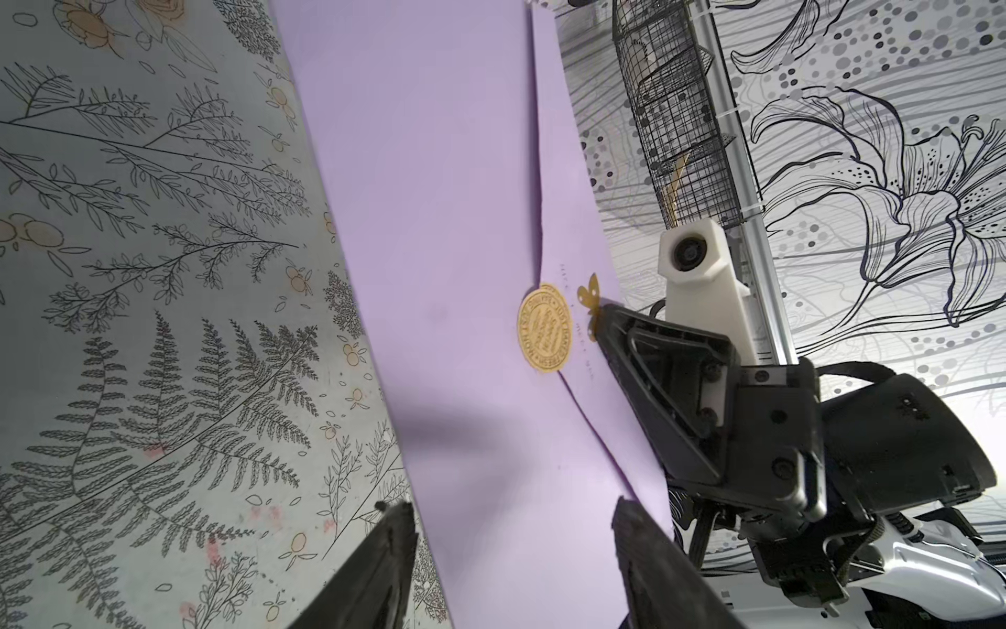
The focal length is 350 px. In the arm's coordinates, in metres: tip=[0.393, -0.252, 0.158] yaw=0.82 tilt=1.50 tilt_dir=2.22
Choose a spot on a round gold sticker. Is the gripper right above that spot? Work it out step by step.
Round gold sticker: at (543, 317)
Where the gripper would land: (499, 519)
Gap right in the image: about -0.017 m, ignoring height (the point only appears right of the landing spot because of the viewpoint)
Gap up in the image: about 0.052 m
Image right, in the arm's axes = (cos(yaw), sin(yaw)) = (cos(0.82), sin(0.82)) = (0.682, 0.731)
Image up, in the arm's axes = (-sin(yaw), cos(yaw)) = (-0.731, 0.682)
Move = gap right * image right + gap up * image up = -0.017 * (0.682, 0.731) + 0.052 * (-0.731, 0.682) = (-0.050, 0.023) m
Target = tip + move = (0.393, -0.252) + (-0.050, 0.023) = (0.343, -0.229) m
Length of the move = sqrt((-0.050)^2 + 0.023^2) = 0.055 m
Lined up (within 0.02 m)? 0.055 >= 0.02, so no
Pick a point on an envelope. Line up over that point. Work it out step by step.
Envelope: at (431, 86)
Where the gripper would land: (499, 519)
Gap right in the image: about -0.087 m
Gap up in the image: about 0.058 m
Image right, in the arm's axes = (cos(yaw), sin(yaw)) = (cos(0.82), sin(0.82)) = (0.682, 0.731)
Image up, in the arm's axes = (-sin(yaw), cos(yaw)) = (-0.731, 0.682)
Move = gap right * image right + gap up * image up = -0.087 * (0.682, 0.731) + 0.058 * (-0.731, 0.682) = (-0.102, -0.024) m
Target = tip + move = (0.393, -0.252) + (-0.102, -0.024) = (0.291, -0.276) m
Length of the move = sqrt((-0.102)^2 + (-0.024)^2) = 0.105 m
Lined up before moving (within 0.02 m)? 0.105 >= 0.02, so no
